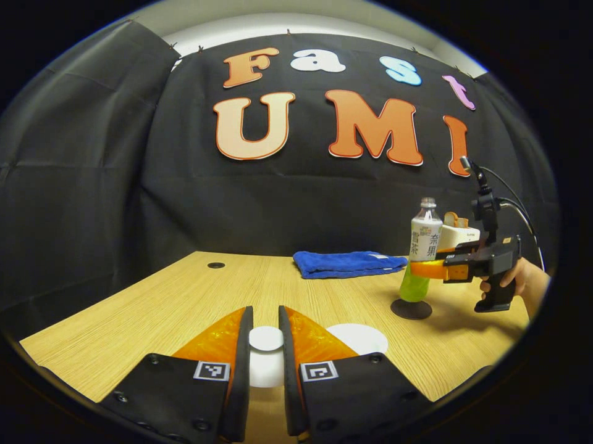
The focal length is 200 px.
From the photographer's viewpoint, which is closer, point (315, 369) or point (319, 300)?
point (315, 369)

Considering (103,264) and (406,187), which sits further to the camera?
(406,187)

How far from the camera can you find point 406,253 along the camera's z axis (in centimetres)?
68.5

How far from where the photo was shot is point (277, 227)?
712 mm

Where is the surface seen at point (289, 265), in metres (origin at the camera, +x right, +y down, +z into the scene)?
(-0.021, 0.166, 0.648)

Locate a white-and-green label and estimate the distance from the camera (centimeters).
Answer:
(423, 246), 30.0 centimeters

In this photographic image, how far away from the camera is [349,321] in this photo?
12.77 inches

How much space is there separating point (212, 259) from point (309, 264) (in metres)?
0.351

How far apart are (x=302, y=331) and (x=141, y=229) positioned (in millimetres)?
845

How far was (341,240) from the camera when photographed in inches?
27.71

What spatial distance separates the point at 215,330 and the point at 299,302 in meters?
0.337

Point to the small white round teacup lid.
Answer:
[265, 338]

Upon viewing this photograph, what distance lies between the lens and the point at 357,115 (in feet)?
2.003

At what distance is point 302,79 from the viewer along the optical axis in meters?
0.604

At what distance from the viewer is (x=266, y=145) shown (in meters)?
0.663

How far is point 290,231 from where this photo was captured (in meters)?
0.711

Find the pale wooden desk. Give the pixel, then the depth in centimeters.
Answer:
(164, 308), 29.2 centimeters

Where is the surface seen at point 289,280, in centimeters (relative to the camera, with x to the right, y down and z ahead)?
(-1.6, 18.4, 52.8)

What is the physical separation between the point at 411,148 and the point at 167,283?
0.927m

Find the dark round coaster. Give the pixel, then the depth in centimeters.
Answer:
[412, 308], 33.4 centimeters
